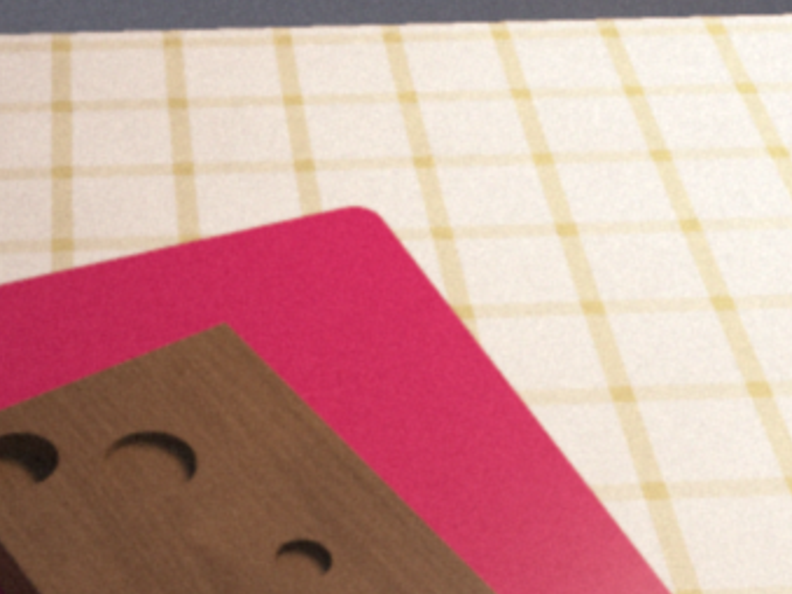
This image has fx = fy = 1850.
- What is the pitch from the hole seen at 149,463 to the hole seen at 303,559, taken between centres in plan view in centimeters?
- around 7.2 cm
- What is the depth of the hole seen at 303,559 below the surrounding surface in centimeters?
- around 0.5 cm
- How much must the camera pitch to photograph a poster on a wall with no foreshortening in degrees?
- around 38 deg
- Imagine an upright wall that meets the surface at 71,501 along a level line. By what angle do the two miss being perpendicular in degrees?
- around 0 deg
